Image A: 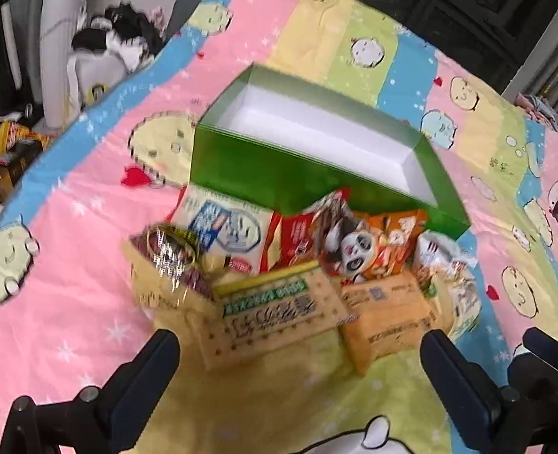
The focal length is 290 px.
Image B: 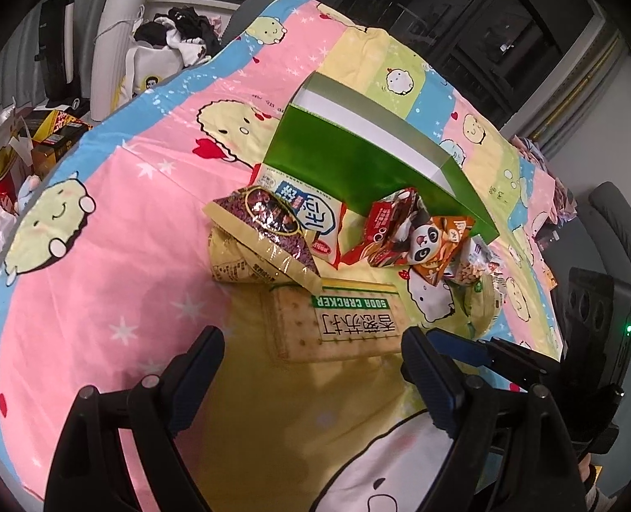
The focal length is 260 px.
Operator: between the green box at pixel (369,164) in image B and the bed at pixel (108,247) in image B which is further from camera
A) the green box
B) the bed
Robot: A)
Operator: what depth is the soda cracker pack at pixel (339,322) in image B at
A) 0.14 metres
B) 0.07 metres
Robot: A)
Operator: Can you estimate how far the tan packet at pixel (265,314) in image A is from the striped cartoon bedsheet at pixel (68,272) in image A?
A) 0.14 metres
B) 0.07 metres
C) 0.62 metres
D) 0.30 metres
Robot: A)
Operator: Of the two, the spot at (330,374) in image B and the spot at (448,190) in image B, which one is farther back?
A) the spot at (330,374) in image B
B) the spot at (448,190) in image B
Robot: B)
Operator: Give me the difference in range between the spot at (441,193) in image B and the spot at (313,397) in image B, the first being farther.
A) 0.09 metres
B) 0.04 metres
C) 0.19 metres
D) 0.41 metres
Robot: A)
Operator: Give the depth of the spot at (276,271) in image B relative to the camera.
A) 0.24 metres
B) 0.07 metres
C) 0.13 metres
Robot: C)
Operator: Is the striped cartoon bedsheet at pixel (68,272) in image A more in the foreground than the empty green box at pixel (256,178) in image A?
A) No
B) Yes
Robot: B)
